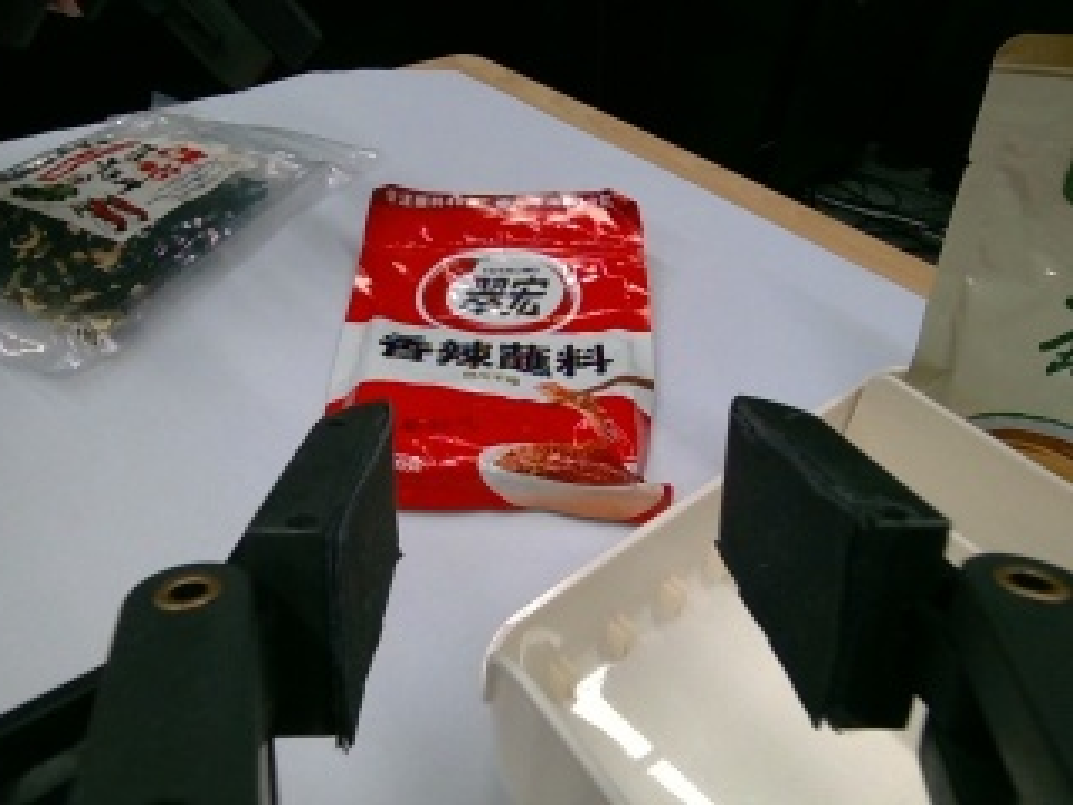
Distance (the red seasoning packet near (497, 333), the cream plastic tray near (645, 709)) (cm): 19.5
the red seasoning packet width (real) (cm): 15.1
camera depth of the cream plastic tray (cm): 23.2
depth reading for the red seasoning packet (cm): 36.8
